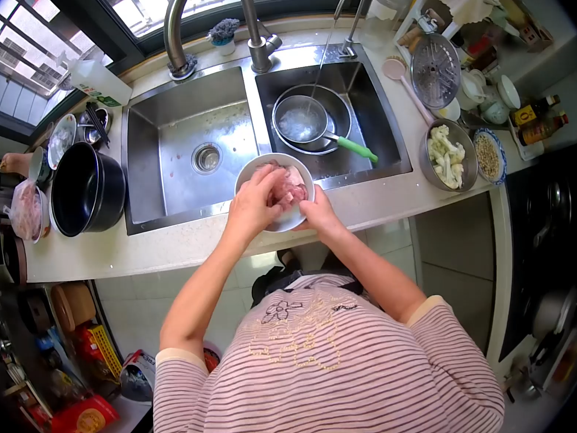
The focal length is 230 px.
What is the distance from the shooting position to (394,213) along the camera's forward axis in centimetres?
48.8

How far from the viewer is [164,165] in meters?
0.67

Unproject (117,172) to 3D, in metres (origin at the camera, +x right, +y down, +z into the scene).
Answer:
(-0.455, -0.113, 0.469)

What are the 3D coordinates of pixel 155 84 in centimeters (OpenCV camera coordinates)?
(-38.7, -38.4, 49.4)

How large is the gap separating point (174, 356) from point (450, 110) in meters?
0.81

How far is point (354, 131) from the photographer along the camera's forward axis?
2.186 ft

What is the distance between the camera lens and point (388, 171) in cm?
49.5

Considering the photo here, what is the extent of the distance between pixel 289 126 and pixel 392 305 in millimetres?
539

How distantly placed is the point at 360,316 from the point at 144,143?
0.78 meters

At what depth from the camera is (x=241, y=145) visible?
2.211 feet

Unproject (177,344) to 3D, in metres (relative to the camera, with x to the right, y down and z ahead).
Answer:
(-0.158, 0.188, 0.262)

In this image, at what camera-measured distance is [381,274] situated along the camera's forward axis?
0.34 meters

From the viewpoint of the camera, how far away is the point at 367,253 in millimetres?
350

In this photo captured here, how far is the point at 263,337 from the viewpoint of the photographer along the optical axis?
22.4 cm

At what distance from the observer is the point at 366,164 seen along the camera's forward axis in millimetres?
658

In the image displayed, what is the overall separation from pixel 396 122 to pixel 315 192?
303 mm
